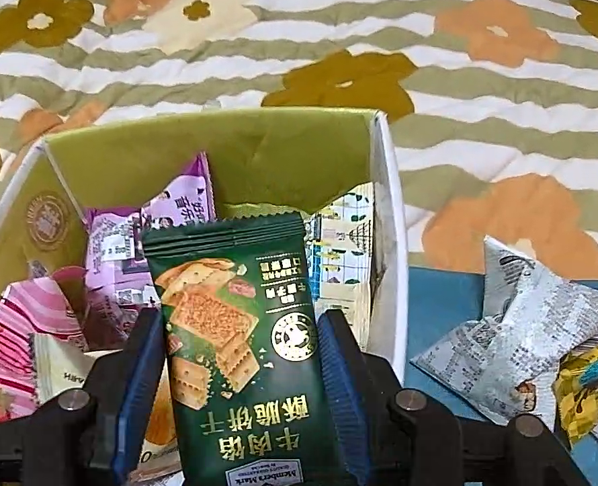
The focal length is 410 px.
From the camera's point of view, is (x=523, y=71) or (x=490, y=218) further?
(x=523, y=71)

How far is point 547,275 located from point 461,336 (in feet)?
0.22

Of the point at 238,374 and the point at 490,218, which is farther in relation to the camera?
the point at 490,218

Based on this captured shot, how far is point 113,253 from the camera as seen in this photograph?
23.9 cm

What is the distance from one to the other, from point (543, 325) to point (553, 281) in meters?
0.03

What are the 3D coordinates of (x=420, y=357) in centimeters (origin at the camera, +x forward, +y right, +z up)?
(26.6, 8.4, -7.7)

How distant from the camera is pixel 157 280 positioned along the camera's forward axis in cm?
11.4

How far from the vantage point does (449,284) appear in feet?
1.01

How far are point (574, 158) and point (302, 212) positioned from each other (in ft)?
1.78

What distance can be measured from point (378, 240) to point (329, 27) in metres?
0.73

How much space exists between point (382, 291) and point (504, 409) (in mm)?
114

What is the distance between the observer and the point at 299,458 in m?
0.10

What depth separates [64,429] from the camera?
0.06 metres

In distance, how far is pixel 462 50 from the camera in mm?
701

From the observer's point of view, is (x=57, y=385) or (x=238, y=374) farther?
(x=57, y=385)

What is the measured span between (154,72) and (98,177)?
1.956 ft

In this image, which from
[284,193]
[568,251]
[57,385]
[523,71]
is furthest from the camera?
[523,71]

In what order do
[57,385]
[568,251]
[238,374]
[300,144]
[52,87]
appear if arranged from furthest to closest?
[52,87]
[568,251]
[300,144]
[57,385]
[238,374]

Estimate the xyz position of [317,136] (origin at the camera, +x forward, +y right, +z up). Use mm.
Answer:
(242, 12, 63)

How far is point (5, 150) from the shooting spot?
2.149 feet

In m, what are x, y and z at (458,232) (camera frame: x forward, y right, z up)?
(0.531, 0.217, 0.012)

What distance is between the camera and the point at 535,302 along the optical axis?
21.0cm

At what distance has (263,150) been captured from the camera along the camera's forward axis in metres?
0.26
